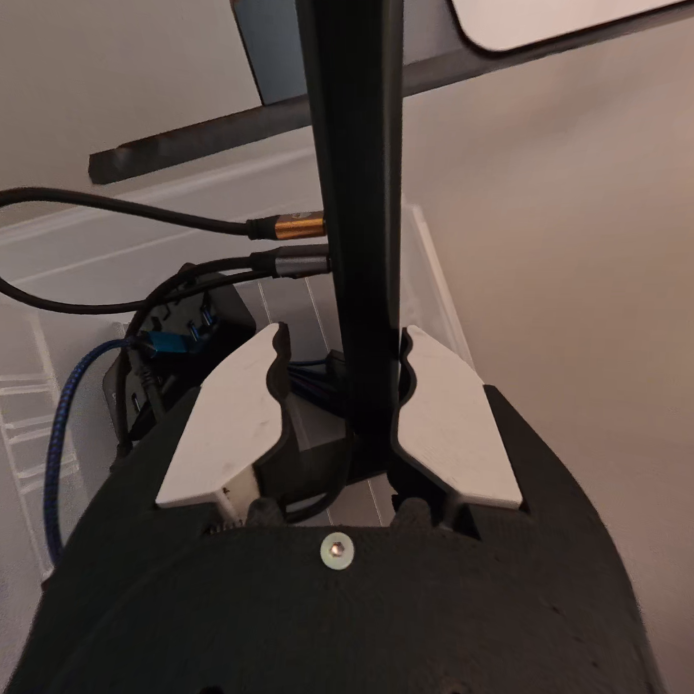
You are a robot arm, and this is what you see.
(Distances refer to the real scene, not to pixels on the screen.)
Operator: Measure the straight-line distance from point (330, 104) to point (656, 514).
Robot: I'd say 33.5 centimeters.
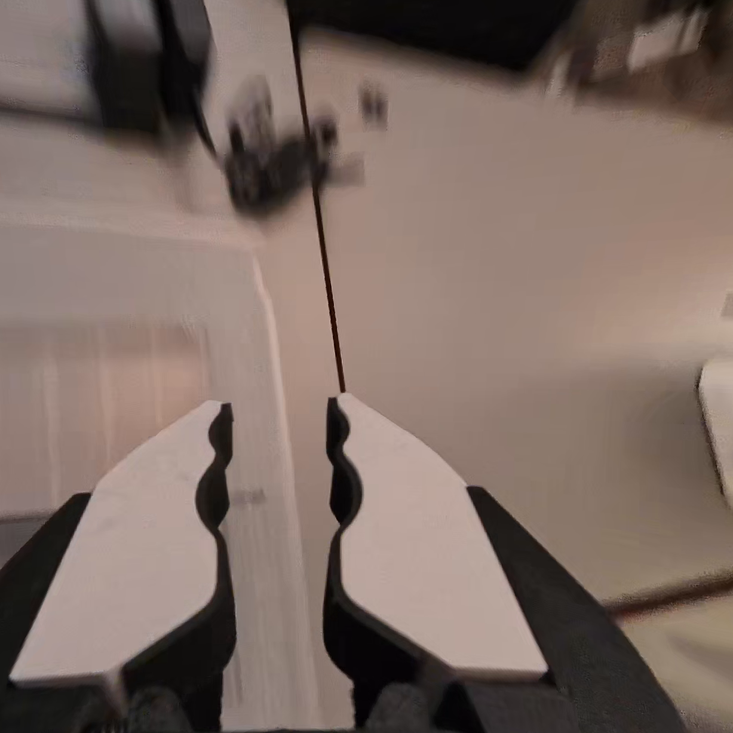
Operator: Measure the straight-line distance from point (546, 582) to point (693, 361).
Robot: I'd say 69.2 centimeters.
